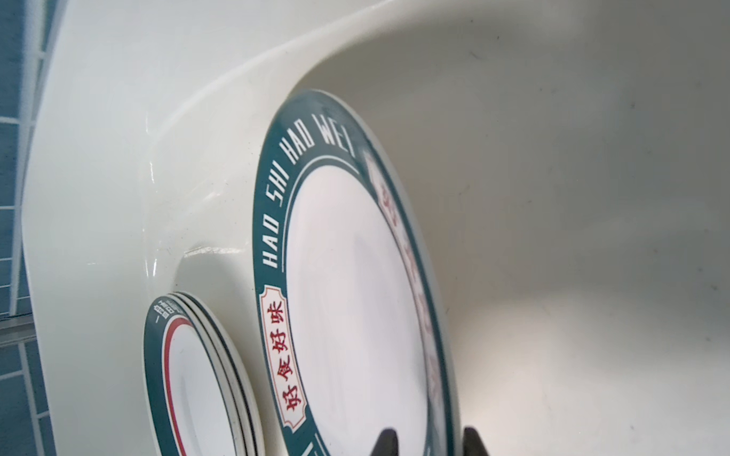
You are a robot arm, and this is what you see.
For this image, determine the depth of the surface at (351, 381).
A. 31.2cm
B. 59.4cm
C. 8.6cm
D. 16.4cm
D. 16.4cm
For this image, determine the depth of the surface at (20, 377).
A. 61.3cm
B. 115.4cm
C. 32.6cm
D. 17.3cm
A. 61.3cm
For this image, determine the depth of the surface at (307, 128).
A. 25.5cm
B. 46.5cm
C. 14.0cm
C. 14.0cm
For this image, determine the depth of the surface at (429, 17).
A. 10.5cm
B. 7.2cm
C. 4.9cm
A. 10.5cm
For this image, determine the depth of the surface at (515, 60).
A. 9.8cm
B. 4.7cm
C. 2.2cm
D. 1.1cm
A. 9.8cm
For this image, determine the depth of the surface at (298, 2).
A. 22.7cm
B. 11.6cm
B. 11.6cm
